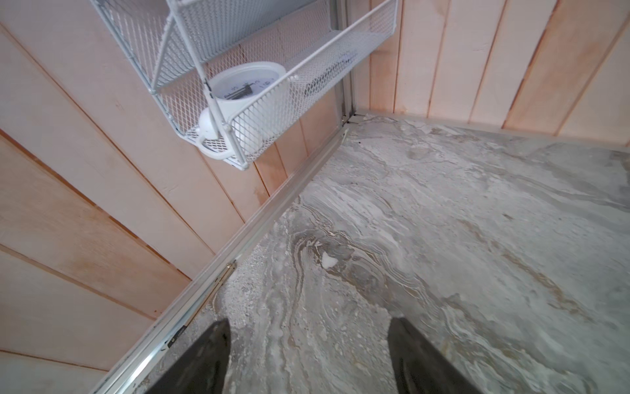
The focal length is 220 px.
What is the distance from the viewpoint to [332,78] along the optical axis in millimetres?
263

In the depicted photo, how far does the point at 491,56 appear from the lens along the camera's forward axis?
31.8cm

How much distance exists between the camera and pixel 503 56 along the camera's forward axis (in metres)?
0.310

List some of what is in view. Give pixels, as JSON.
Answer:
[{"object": "wire rack", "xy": [306, 68]}]

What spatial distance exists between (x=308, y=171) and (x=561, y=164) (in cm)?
33.9

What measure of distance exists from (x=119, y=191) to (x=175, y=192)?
0.185ft

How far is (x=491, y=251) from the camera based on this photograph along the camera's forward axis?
23.2 centimetres

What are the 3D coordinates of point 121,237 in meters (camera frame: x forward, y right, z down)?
(0.254, -0.216, 0.039)

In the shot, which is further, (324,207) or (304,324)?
(324,207)

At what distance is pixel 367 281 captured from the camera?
9.52 inches

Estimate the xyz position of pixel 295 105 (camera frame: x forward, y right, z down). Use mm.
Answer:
(224, -15, -91)

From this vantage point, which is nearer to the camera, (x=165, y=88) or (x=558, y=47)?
(x=165, y=88)

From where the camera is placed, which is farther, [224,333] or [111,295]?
[111,295]

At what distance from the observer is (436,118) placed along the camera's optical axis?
16.27 inches

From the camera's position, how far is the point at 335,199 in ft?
1.066

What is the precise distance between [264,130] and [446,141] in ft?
0.980

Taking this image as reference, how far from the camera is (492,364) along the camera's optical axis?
178 millimetres
